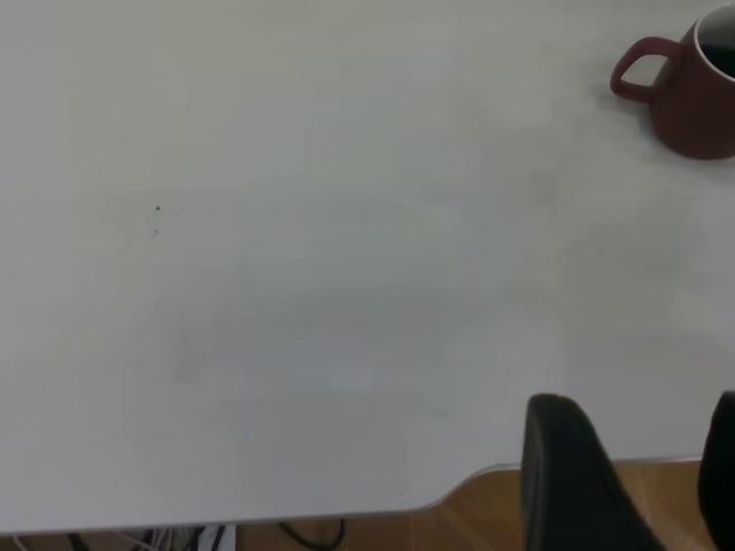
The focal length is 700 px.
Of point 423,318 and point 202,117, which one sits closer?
point 423,318

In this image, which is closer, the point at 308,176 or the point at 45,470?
the point at 45,470

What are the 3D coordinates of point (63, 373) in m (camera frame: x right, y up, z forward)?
(-0.216, -0.062, 0.493)

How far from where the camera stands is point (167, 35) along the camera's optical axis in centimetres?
62.6

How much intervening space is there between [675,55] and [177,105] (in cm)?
39.4

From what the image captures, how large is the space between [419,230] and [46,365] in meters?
0.28

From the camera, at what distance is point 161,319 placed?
51.0 centimetres

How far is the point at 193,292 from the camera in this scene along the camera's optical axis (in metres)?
0.52

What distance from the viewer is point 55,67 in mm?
611

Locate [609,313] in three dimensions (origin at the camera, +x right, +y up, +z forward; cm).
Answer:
(16.8, -2.2, 50.9)

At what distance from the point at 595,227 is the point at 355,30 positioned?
27.4cm

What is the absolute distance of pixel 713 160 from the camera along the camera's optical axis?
56.6cm

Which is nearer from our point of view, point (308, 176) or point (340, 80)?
point (308, 176)

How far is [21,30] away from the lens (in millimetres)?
629

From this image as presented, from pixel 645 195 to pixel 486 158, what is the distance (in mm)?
126

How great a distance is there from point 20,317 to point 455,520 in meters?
0.85

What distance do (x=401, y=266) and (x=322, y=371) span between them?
0.327 feet

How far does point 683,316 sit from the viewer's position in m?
0.51

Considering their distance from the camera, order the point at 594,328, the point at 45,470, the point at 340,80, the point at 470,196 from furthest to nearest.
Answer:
the point at 340,80, the point at 470,196, the point at 594,328, the point at 45,470

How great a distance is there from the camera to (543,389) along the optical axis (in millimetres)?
485

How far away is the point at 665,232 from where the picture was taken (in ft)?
1.76

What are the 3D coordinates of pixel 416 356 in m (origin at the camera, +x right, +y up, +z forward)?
(0.029, -0.051, 0.496)

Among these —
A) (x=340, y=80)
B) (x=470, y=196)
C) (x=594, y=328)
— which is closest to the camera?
(x=594, y=328)
